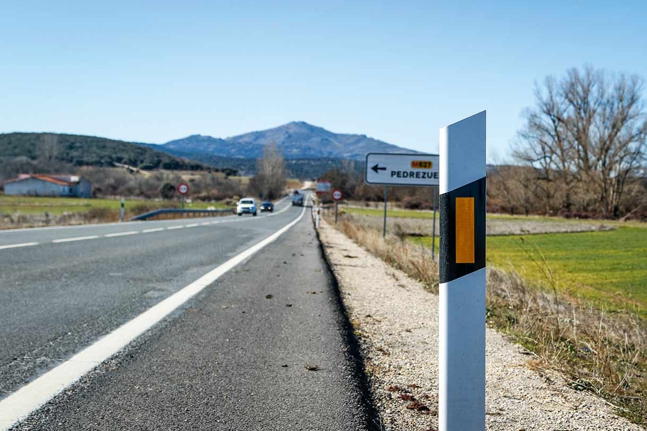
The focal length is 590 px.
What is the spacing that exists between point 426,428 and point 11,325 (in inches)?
156

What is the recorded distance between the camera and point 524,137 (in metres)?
77.2

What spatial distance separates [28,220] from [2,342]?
26692 millimetres

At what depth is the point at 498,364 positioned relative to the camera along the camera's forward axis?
4431 millimetres

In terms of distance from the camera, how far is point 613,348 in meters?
6.01

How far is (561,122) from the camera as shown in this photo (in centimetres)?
7492

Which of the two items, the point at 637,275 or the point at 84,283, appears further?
the point at 637,275

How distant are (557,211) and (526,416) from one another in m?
71.8

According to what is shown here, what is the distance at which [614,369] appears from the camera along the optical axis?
15.4 feet

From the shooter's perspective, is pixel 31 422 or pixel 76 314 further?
pixel 76 314

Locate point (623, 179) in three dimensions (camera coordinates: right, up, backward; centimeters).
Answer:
(2887, 345, -5669)

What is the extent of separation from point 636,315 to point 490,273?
2.65 meters

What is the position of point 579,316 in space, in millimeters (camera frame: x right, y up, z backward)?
(3149, -1246, -7248)

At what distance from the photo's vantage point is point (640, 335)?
784cm

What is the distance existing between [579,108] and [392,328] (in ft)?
247

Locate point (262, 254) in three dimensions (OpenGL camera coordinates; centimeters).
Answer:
(-139, -89, -1345)

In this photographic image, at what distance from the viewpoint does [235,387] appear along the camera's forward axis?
3644 millimetres

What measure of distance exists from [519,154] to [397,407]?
80.0 m

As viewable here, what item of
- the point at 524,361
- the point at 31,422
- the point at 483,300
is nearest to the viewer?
the point at 483,300

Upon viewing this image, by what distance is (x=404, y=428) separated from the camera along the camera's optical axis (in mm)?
3058

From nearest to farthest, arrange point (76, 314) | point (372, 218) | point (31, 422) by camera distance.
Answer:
1. point (31, 422)
2. point (76, 314)
3. point (372, 218)

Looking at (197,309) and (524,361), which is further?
(197,309)

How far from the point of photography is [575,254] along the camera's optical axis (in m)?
27.7
